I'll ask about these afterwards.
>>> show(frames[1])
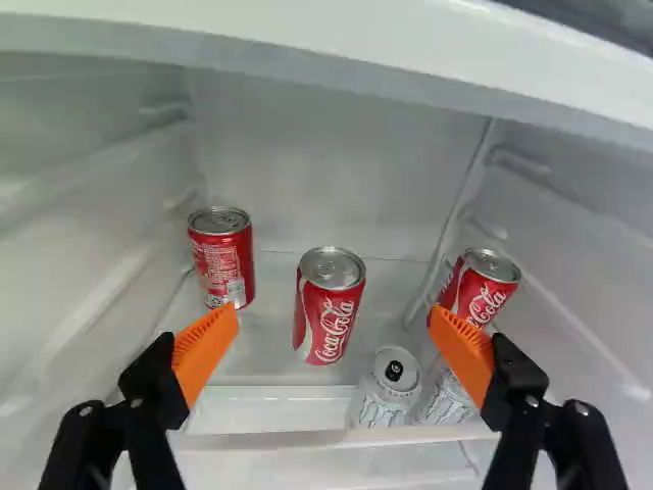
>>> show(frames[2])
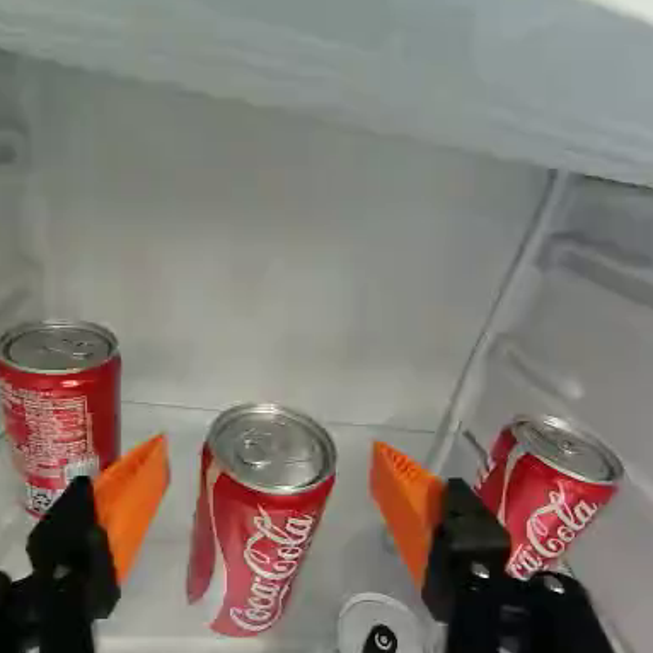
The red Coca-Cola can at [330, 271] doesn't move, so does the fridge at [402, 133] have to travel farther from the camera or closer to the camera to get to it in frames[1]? Closer.
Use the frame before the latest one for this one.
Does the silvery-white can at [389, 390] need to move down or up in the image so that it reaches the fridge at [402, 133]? Up.
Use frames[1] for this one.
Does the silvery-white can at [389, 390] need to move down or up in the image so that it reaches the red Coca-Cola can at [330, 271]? Up.
